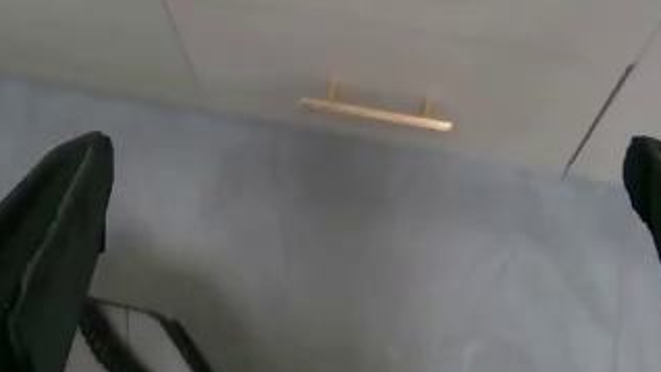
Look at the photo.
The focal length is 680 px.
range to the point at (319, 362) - 0.792 metres
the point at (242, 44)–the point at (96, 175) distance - 0.542 metres
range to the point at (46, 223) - 0.102 metres
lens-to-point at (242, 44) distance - 0.644 metres
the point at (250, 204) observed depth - 0.860 metres
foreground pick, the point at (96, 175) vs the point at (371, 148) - the point at (96, 175)
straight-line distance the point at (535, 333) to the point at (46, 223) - 0.756 metres
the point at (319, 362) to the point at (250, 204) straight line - 0.211 metres
